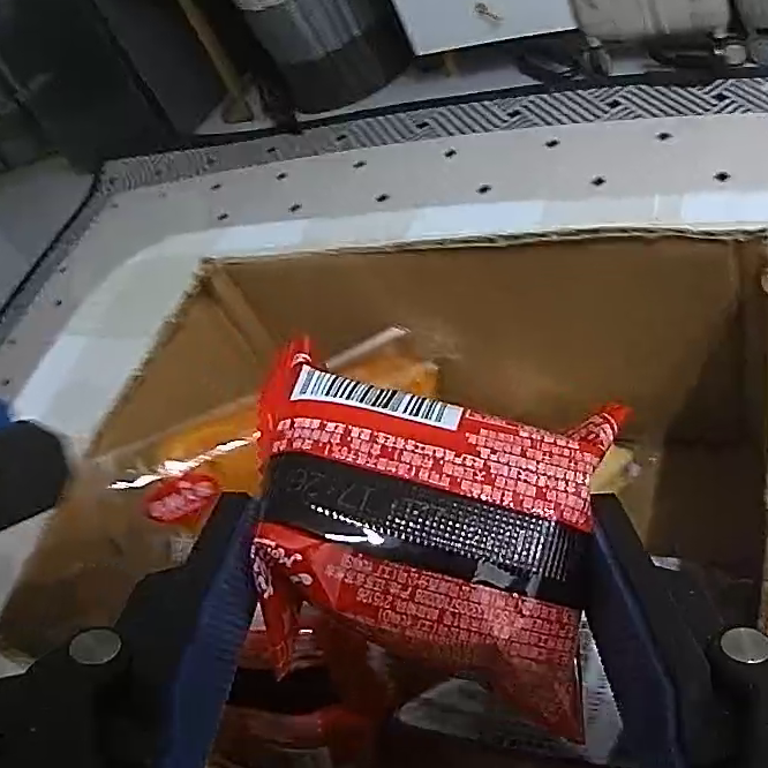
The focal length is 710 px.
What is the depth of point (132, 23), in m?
1.499
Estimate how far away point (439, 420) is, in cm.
11.6
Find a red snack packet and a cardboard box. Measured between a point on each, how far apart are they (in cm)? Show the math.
Red snack packet: at (433, 524), depth ~ 10.5 cm
Cardboard box: at (670, 325), depth ~ 18.4 cm
Offset across the image ~ 7.4 cm
Depth offset = 18.4 - 10.5 = 7.9 cm
Straight-line distance = sqrt(offset across the image**2 + depth offset**2) = sqrt(7.4**2 + 7.9**2) = 10.8 cm
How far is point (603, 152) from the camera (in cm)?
108.8
